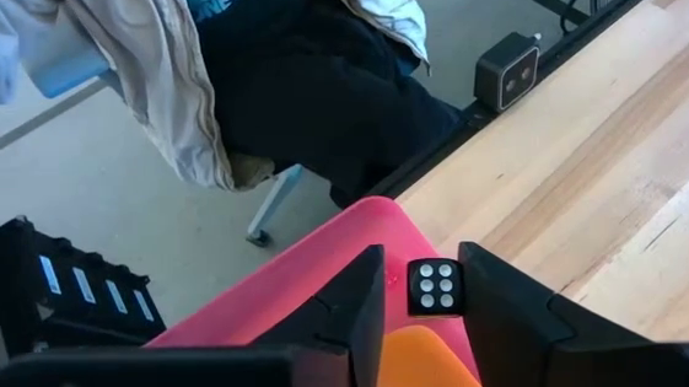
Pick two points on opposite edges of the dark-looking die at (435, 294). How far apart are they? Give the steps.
True size ~ 1.4 cm
Opposite edges: (435, 258), (435, 315)
Size in the image = 315 - 258 = 57 px
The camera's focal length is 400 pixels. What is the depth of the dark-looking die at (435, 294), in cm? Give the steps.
Distance = focal length * true size / size in the image = 400 * 1.4 / 57 = 9.8 cm
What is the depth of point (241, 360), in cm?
3.5
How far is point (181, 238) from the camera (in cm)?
131.3
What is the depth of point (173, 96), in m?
0.67
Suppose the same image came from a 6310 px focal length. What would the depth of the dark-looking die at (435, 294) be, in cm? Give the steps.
Distance = focal length * true size / size in the image = 6310 * 1.4 / 57 = 155.0 cm
